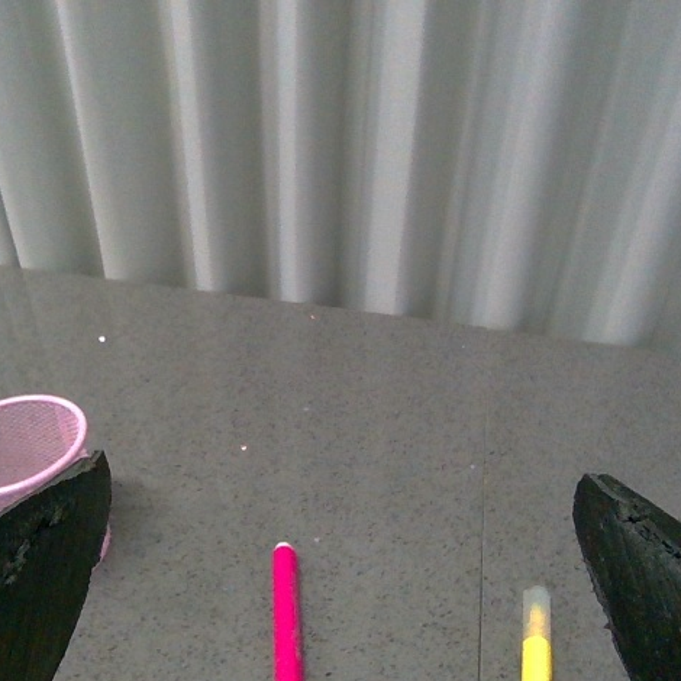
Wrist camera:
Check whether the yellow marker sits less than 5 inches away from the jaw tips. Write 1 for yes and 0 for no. 0
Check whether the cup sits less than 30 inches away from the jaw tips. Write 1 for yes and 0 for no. 1
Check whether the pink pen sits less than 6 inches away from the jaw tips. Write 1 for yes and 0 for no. 0
